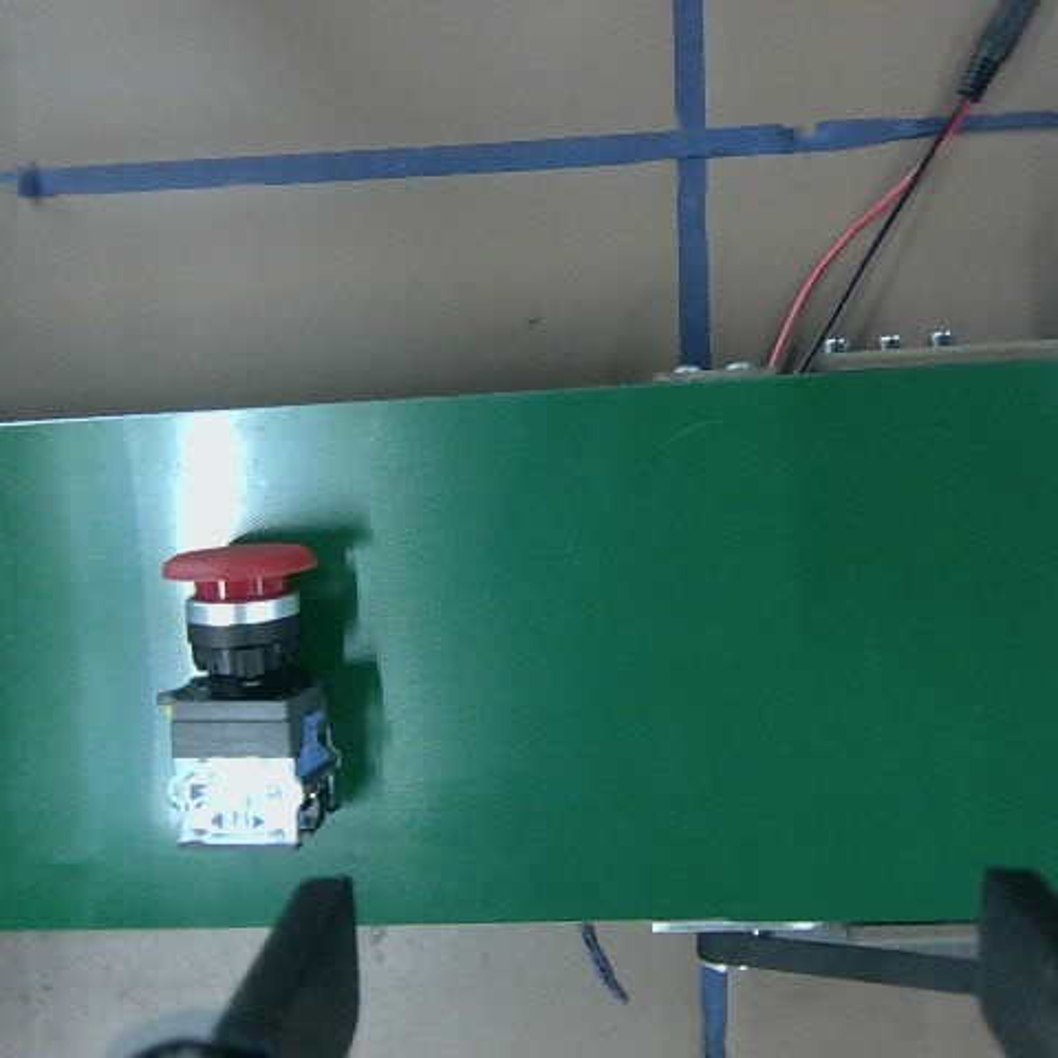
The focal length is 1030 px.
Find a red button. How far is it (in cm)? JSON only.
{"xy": [241, 571], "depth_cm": 27.8}
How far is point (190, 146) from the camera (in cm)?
36.2
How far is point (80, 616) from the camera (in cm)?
30.1
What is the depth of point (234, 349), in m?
0.363
